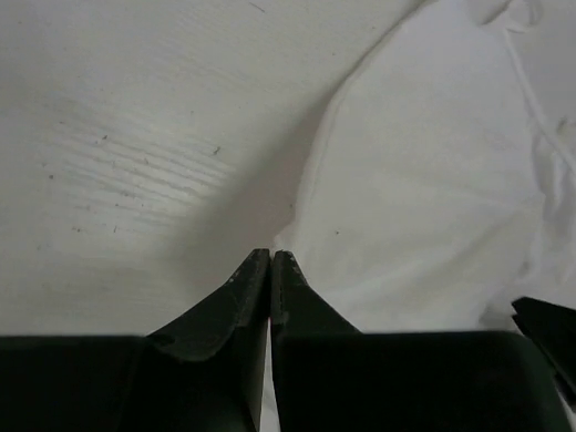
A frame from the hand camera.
* **larger camera distance point (20,175) or point (356,44):** point (356,44)
* **depth of point (372,197) (cm):** 29.0
* **distance camera to point (134,146) (cm):** 19.9
* **farther of point (276,289) and point (384,233):** point (384,233)
* **point (9,250) depth (from camera) (cm):** 16.9
* **point (134,146) / point (9,250) distance (cm):** 6.7
